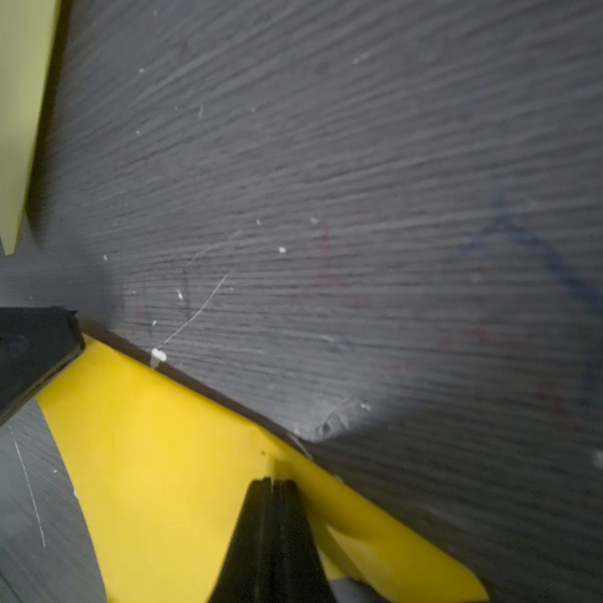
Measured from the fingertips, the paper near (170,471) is 4.9 cm away.
